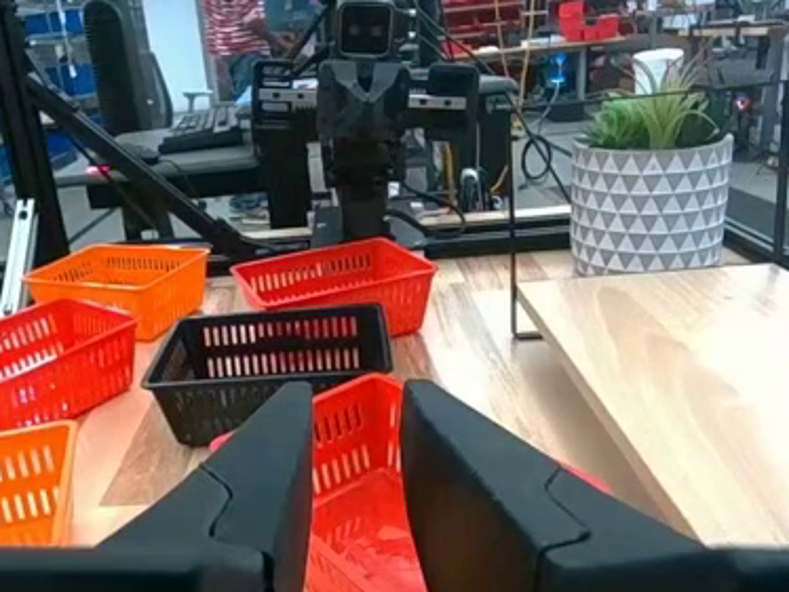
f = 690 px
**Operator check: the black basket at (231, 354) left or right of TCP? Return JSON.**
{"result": "left"}

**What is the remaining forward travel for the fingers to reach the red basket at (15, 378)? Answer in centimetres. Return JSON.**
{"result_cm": 33.9}

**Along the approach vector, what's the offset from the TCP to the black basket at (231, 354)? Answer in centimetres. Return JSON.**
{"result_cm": 40.1}

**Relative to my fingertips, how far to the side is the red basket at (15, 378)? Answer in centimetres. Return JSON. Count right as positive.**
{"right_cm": -20.9}

